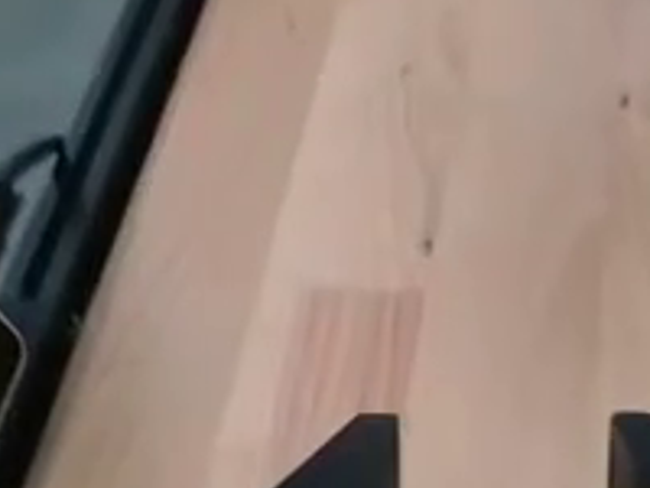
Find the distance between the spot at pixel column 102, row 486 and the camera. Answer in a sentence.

As far as I can tell, the spot at pixel column 102, row 486 is 27.2 cm from the camera.

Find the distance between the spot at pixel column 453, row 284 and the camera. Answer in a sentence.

As far as I can tell, the spot at pixel column 453, row 284 is 28.5 cm from the camera.

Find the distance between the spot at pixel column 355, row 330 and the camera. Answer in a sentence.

As far as I can tell, the spot at pixel column 355, row 330 is 28.3 cm from the camera.

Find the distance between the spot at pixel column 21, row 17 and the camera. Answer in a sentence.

As far as I can tell, the spot at pixel column 21, row 17 is 168.1 cm from the camera.

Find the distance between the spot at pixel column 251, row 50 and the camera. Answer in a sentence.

As far as I can tell, the spot at pixel column 251, row 50 is 35.6 cm from the camera.

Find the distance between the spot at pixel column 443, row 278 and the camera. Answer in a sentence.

As far as I can tell, the spot at pixel column 443, row 278 is 28.7 cm from the camera.

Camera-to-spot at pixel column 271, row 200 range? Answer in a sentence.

The camera sees the spot at pixel column 271, row 200 at a depth of 31.6 cm.

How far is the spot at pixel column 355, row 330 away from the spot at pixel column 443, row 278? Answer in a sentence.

The 3D distance between the spot at pixel column 355, row 330 and the spot at pixel column 443, row 278 comes to 2.8 cm.

